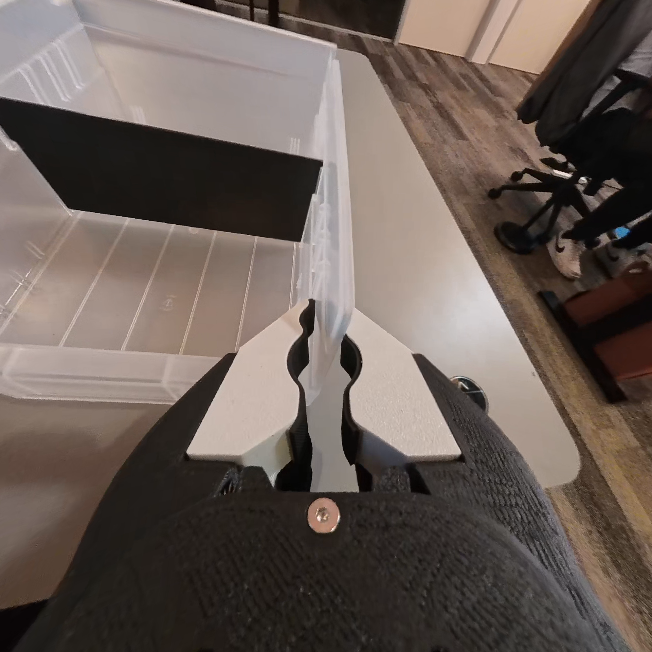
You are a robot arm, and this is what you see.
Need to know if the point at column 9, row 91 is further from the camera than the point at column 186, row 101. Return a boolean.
false
